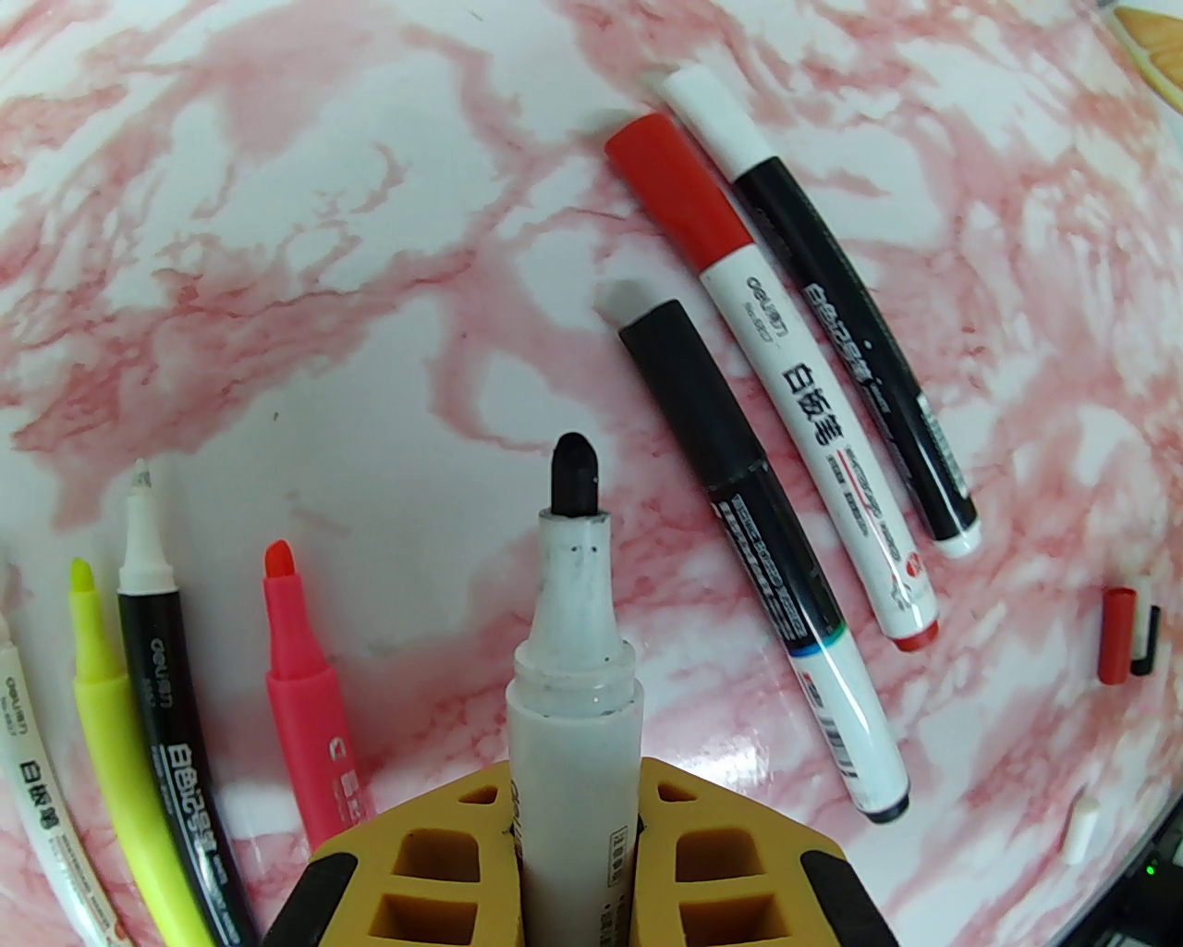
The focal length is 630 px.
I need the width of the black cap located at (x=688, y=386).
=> 1.5cm
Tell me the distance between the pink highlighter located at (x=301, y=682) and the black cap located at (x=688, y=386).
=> 9.6cm
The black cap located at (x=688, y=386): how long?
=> 3.7cm
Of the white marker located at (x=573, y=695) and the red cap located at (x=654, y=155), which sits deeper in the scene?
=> The red cap
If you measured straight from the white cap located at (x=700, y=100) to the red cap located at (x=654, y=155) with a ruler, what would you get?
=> 2.4cm
